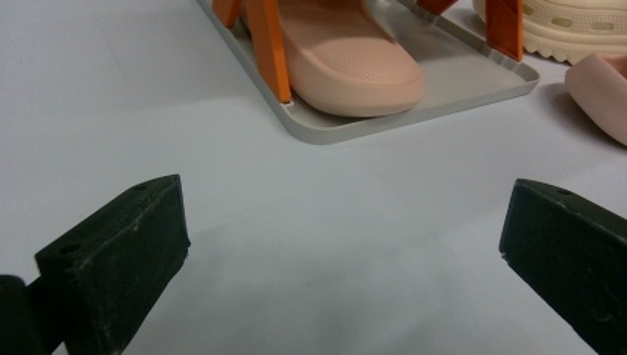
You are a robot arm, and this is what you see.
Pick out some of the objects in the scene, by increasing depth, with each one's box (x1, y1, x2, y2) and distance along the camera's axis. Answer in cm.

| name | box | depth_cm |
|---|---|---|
| pink clog shoe | [278, 0, 423, 117] | 19.2 |
| pink clog shoe | [565, 55, 627, 145] | 23.5 |
| gray tray | [198, 0, 540, 145] | 27.8 |
| orange plastic rack | [213, 0, 522, 104] | 29.0 |
| beige clog shoe | [473, 0, 627, 64] | 34.9 |

